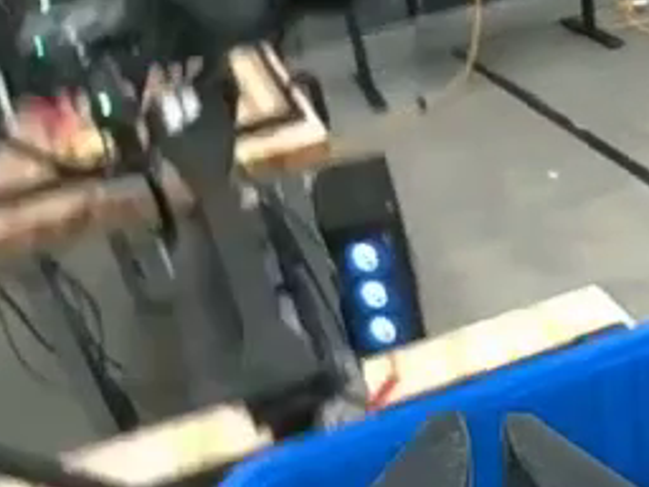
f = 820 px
the surface at x=640, y=270 depth (from camera) ... 261cm.
camera depth of the surface at x=629, y=209 ... 296cm.
the surface at x=543, y=252 distance to camera ... 286cm.
measured depth of the surface at x=379, y=227 ... 223cm.
